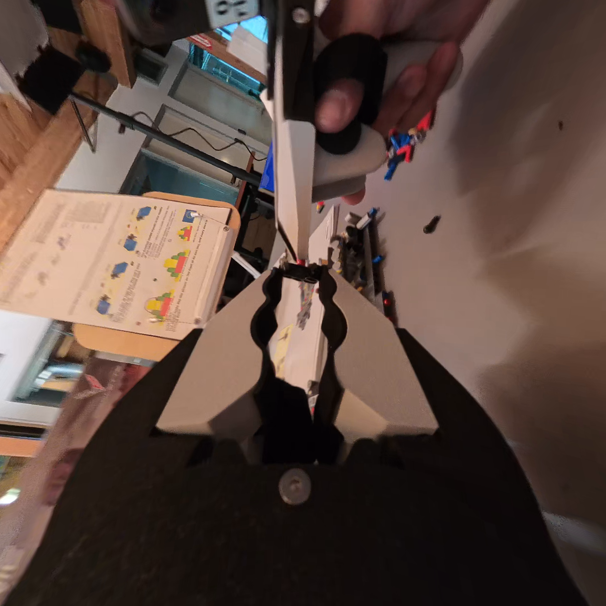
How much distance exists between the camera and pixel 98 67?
10.941ft

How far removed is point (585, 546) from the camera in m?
0.08

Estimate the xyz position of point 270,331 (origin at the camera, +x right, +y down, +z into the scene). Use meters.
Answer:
(-0.014, 0.012, 0.108)

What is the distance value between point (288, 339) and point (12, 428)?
1.54 metres

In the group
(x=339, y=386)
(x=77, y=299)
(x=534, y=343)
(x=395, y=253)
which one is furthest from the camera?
(x=77, y=299)

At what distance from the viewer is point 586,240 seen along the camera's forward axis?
0.347ft

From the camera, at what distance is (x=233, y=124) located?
4838 millimetres

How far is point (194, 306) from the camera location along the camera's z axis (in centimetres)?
47.5

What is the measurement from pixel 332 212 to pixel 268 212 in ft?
13.53

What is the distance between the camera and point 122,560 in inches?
1.60

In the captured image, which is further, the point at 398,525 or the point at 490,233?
the point at 490,233

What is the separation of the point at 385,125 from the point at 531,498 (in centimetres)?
18.7

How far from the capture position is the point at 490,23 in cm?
19.1

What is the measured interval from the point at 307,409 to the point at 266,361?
0.04 meters

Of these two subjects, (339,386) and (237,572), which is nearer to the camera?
(237,572)

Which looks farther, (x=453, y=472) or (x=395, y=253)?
(x=395, y=253)

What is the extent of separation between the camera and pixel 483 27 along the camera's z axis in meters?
0.20

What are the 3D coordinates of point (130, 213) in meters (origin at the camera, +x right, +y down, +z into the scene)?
(-0.361, -0.187, 0.543)

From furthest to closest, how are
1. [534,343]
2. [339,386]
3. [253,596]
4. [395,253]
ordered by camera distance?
[395,253] → [534,343] → [339,386] → [253,596]

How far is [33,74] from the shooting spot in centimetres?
59.1

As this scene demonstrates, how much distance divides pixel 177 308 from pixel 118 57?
5528 millimetres

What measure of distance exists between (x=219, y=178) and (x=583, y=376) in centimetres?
504.2

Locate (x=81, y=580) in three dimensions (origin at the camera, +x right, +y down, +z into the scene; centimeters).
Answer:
(-3.3, 4.1, 3.9)
